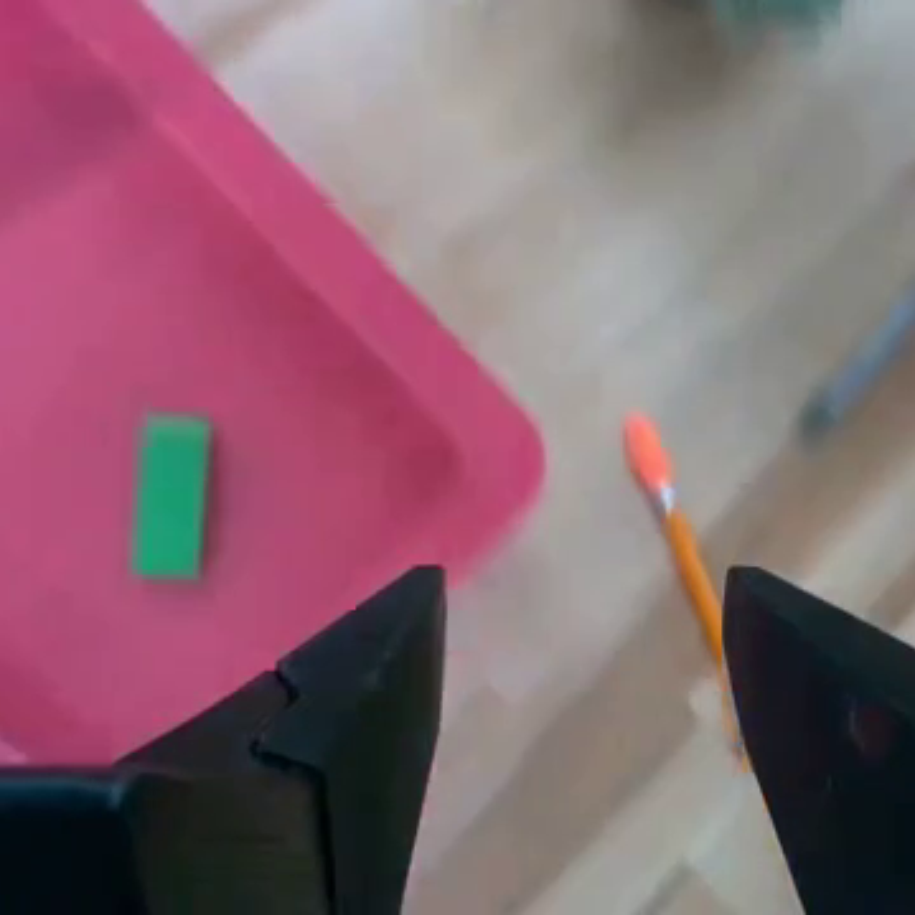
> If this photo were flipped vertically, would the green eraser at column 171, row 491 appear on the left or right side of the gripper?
left
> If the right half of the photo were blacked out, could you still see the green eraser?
yes
